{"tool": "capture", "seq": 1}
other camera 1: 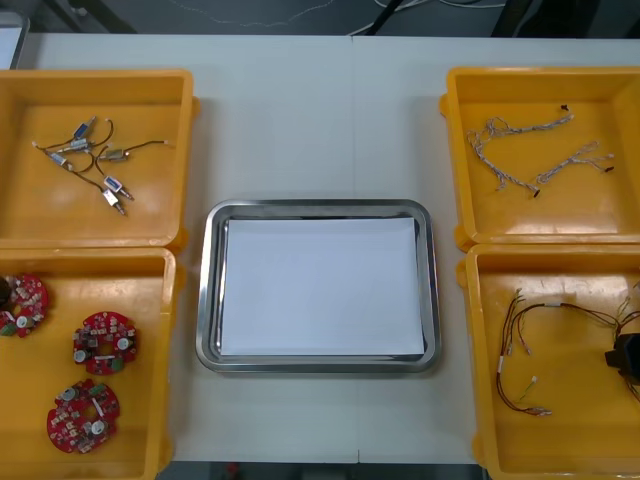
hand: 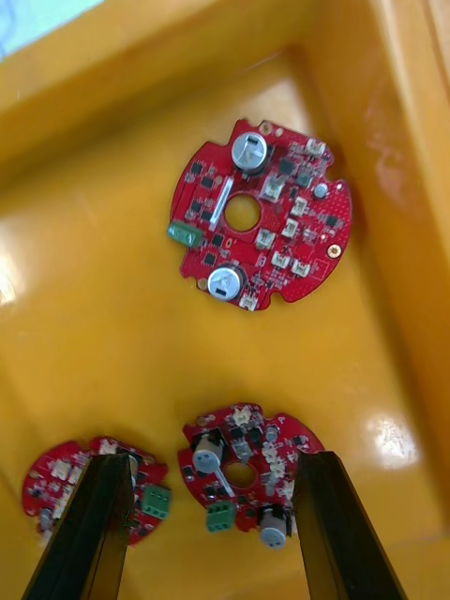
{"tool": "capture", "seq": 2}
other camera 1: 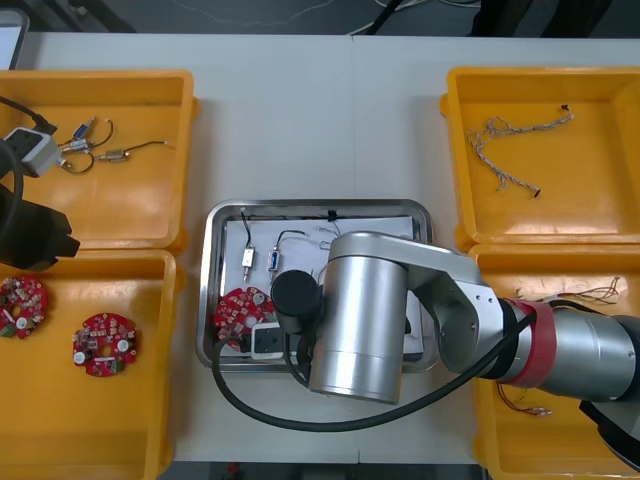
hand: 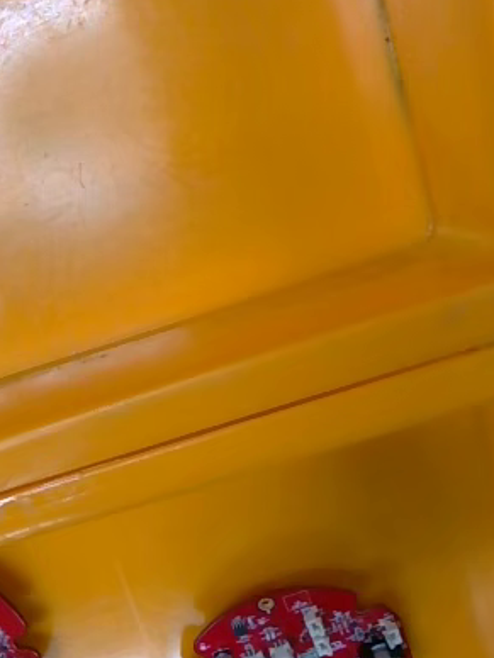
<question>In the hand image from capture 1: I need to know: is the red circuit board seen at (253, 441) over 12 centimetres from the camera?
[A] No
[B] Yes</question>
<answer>[B]</answer>
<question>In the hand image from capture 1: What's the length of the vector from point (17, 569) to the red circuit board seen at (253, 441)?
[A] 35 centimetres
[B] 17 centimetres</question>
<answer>[B]</answer>
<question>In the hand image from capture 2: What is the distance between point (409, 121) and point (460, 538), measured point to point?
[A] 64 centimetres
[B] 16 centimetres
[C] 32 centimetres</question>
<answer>[B]</answer>
